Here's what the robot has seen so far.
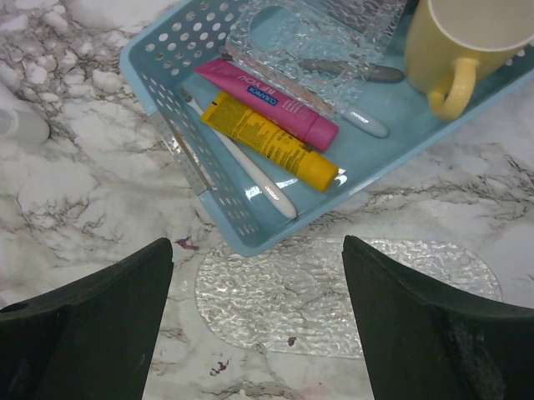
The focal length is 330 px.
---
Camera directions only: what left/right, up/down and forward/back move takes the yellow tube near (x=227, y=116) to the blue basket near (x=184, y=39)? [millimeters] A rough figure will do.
35 mm left; 63 mm up; 32 mm back

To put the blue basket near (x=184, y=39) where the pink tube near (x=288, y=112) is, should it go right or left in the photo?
Right

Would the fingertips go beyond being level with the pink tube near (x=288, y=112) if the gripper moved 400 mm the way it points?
Yep

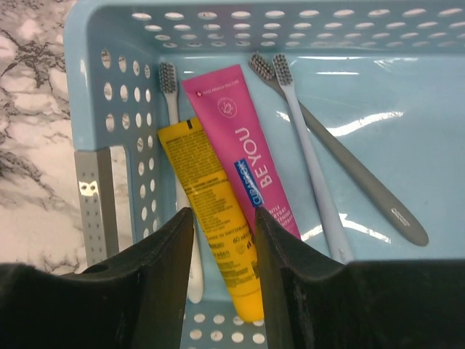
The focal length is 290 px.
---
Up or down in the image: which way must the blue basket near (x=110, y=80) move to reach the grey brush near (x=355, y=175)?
Down

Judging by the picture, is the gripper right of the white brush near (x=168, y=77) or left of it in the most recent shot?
Right

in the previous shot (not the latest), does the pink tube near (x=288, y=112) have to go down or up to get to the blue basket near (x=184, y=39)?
Up

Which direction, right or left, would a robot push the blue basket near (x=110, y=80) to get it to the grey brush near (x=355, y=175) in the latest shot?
Right

